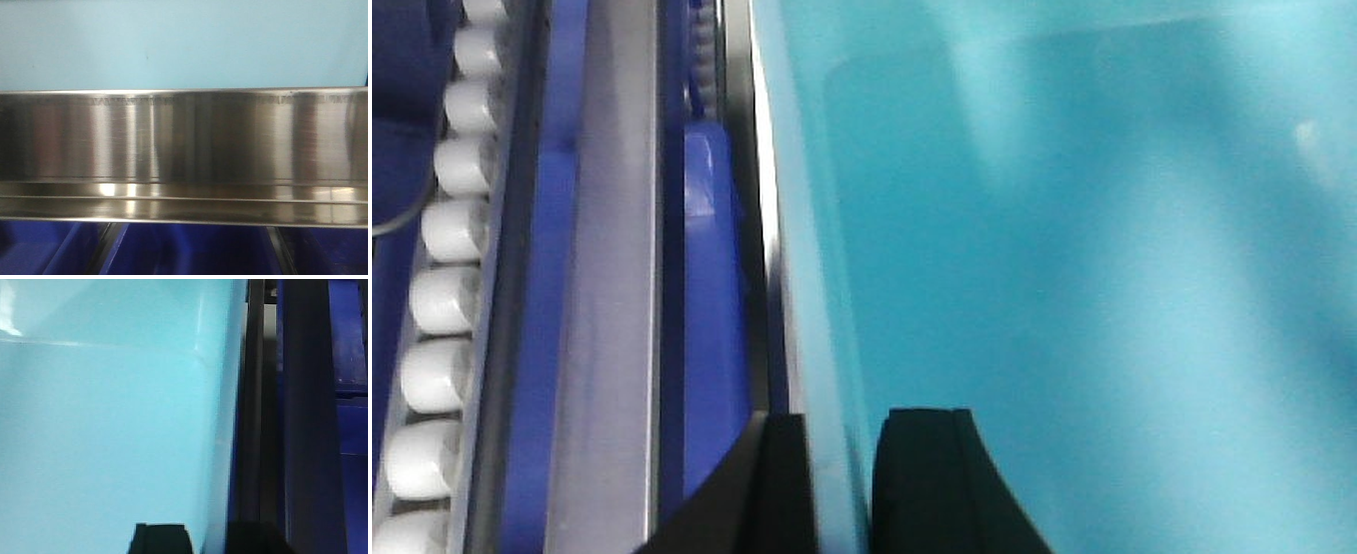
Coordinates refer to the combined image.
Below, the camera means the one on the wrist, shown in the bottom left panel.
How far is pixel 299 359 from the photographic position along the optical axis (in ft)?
1.072

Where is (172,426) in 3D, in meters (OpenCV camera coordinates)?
(-0.006, 0.005, 0.230)

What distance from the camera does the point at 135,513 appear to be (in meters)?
0.215

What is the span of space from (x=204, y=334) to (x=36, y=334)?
88 millimetres

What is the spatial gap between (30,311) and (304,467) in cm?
18.1

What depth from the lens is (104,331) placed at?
24.0cm

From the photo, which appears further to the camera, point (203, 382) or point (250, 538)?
point (203, 382)

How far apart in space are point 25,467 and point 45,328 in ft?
0.240

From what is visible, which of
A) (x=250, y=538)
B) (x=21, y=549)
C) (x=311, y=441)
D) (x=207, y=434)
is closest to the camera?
(x=250, y=538)

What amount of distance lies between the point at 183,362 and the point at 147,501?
0.079 meters

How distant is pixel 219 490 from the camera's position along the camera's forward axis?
10.4cm

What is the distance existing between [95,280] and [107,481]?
0.096 metres

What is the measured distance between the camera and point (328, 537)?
26.4 cm

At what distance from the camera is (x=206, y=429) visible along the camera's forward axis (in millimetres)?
250

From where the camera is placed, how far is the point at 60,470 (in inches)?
8.52

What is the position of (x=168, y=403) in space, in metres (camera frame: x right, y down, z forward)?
(-0.008, -0.006, 0.234)

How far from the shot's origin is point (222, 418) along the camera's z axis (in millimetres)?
121

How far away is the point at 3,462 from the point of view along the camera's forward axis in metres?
0.219

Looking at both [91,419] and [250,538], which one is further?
[91,419]

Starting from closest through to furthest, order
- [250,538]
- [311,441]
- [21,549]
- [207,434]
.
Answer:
[250,538]
[21,549]
[207,434]
[311,441]

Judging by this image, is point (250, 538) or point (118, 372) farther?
point (118, 372)

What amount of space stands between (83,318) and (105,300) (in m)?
0.016

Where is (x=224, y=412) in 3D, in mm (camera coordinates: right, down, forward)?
(11, -1, 122)
